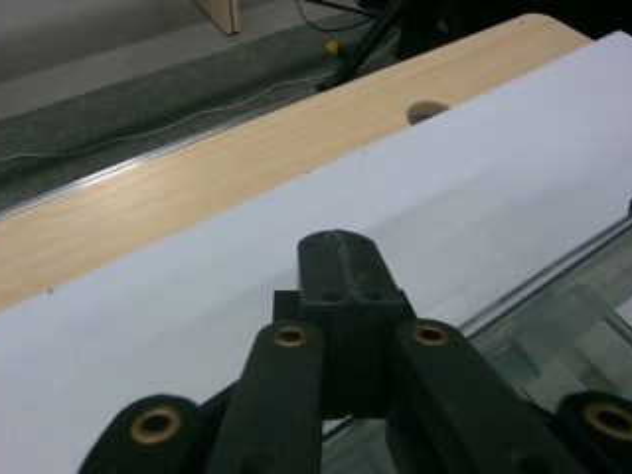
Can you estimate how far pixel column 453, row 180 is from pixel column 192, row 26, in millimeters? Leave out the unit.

1635

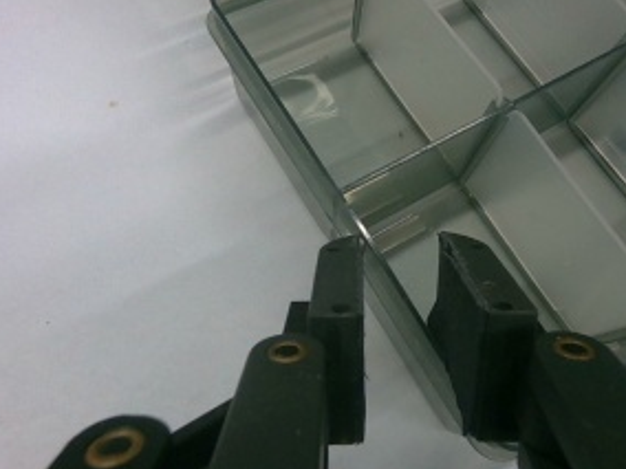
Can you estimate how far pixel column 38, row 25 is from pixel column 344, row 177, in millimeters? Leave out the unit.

117

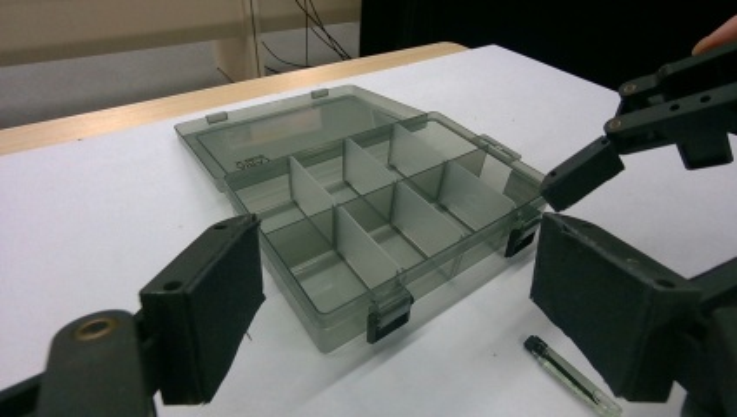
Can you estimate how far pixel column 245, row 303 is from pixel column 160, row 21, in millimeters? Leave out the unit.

1684

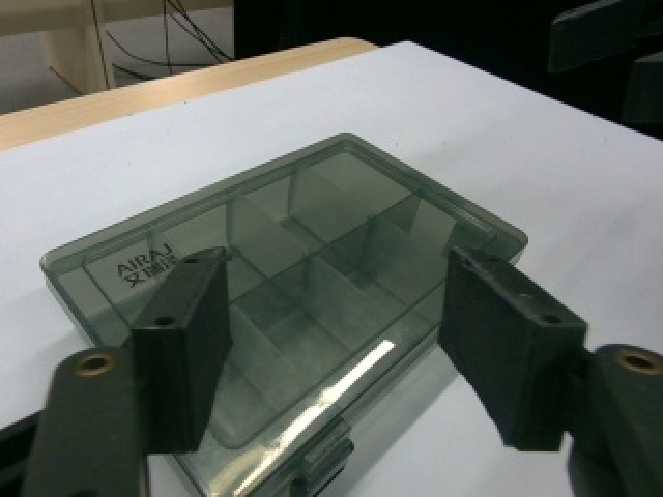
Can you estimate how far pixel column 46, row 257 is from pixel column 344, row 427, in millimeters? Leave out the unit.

142

